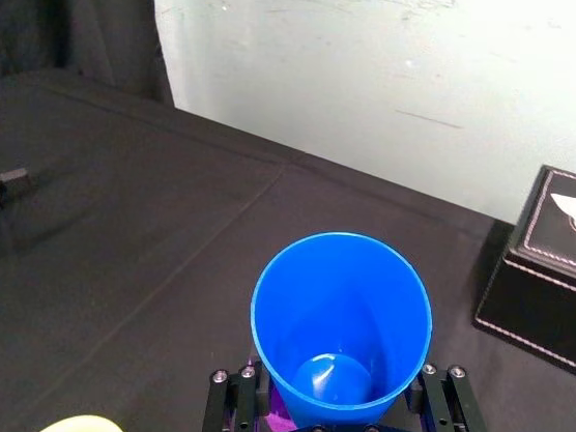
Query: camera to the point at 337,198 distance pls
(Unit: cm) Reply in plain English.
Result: Approximately 47.5 centimeters.
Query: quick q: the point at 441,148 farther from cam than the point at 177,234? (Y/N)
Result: Y
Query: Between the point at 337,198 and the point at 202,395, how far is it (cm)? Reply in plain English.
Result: Straight line: 25.7 centimeters.
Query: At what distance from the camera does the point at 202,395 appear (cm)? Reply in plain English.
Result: Looks like 31.0 centimeters.
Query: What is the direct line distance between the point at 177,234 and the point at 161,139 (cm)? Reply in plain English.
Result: ~20.3 centimeters
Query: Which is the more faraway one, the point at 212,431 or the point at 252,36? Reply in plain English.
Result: The point at 252,36 is farther.
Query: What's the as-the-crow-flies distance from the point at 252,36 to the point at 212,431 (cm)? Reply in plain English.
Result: approx 82.0 centimeters
